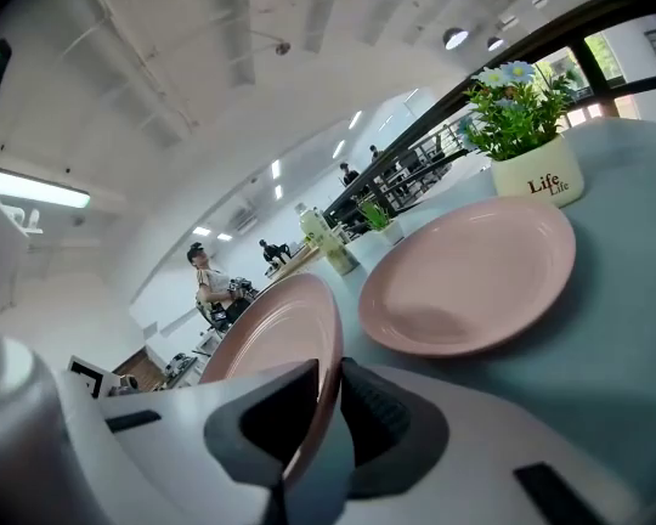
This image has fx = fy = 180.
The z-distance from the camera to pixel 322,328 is six inches.
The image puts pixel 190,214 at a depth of ninety inches.
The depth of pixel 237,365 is eight inches.
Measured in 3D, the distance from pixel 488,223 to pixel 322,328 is ten inches.
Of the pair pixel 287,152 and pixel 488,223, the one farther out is pixel 287,152.
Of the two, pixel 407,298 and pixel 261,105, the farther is pixel 261,105.
